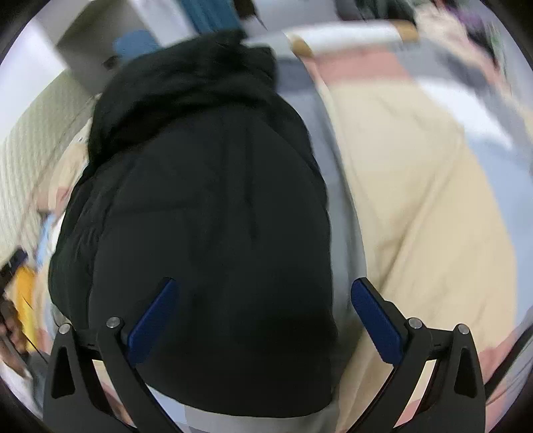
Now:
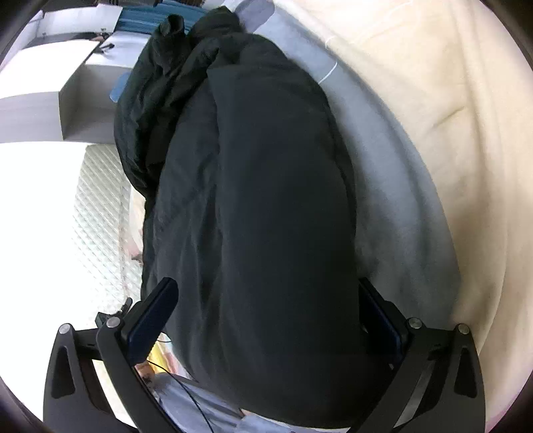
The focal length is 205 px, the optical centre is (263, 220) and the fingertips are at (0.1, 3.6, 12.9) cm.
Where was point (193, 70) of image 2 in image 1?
[225, 93]
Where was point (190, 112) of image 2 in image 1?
[194, 124]
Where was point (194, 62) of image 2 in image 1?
[231, 89]
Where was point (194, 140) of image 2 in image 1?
[199, 158]
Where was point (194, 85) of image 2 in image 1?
[213, 105]
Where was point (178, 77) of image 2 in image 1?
[208, 88]
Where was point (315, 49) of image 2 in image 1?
[330, 156]
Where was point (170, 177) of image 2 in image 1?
[153, 171]
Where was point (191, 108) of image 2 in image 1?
[196, 120]
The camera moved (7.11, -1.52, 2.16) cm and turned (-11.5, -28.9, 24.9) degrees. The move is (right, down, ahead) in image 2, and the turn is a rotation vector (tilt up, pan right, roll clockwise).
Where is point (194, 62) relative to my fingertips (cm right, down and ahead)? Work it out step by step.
Same point in image 1: (231, 89)
Lens distortion: too large to triangulate
Depth by eye ~ 18.5 cm
Right of the camera ~ -8.5 cm
Down from the camera ~ -19.3 cm
Offset = (right, down, depth) - fingertips = (-8.5, -19.3, 18.5) - (0.1, 3.6, 12.9) = (-8.6, -22.9, 5.6) cm
Between the fingers? no
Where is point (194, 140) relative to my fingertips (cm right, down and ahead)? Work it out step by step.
Same point in image 1: (199, 158)
Lens distortion: small
With the camera's turn undone = (199, 158) rotated by (11.5, 28.9, -24.9) degrees = (272, 127)
Disparity in x = 272 - 194 = 78 px
Pixels from centre = 272 - 263 = 9 px
Depth = (focal length * move right - pixels from centre * move ahead) / disparity = (205 * 7.11 - 9 * 2.16) / 78 = (1457.55 - 19.44) / 78 = 1438.11 / 78 = 18.4 cm
Right of the camera ~ -7.0 cm
Down from the camera ~ -7.9 cm
Offset = (right, down, depth) - fingertips = (-7.0, -7.9, 18.4) - (0.1, 3.6, 12.9) = (-7.1, -11.5, 5.5) cm
Between the fingers? no
